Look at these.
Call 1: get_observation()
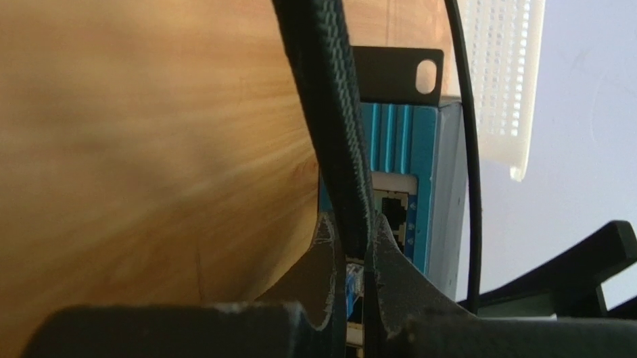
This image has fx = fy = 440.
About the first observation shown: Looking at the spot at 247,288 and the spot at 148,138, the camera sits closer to the spot at 148,138.
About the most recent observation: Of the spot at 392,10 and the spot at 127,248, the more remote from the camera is the spot at 392,10.
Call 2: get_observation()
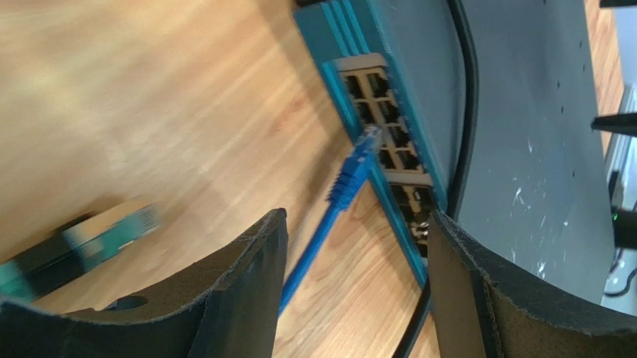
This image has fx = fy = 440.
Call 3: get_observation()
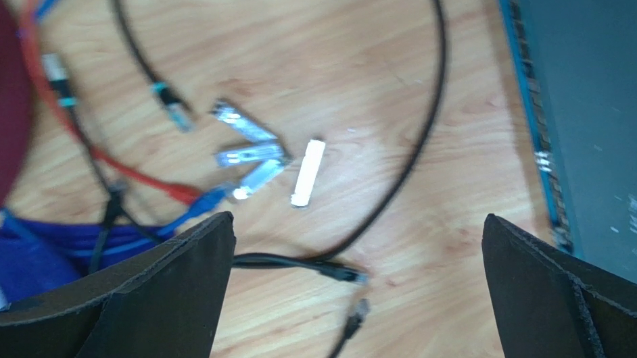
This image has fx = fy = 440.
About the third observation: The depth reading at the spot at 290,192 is 0.377 m.
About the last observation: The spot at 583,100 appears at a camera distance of 0.281 m.
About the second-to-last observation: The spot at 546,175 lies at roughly 0.317 m from the camera.
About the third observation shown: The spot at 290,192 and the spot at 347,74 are 0.109 m apart.
